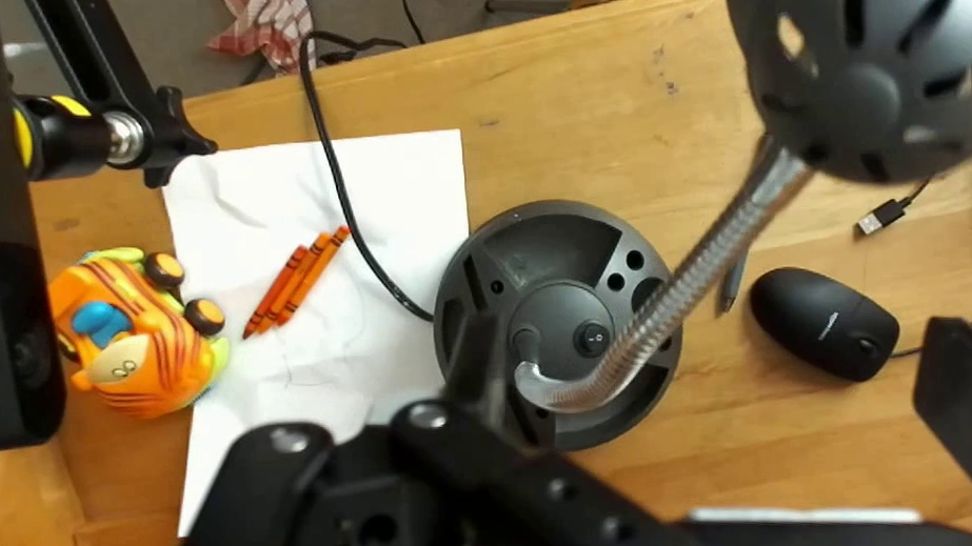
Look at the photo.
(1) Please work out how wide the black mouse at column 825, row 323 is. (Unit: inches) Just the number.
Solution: 2.4
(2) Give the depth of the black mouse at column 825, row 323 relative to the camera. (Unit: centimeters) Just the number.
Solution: 52.7
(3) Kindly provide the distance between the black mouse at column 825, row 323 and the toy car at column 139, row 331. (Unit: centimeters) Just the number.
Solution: 45.8
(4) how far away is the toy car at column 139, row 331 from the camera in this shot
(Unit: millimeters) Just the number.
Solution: 510
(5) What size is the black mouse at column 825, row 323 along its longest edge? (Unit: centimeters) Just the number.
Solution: 10.6
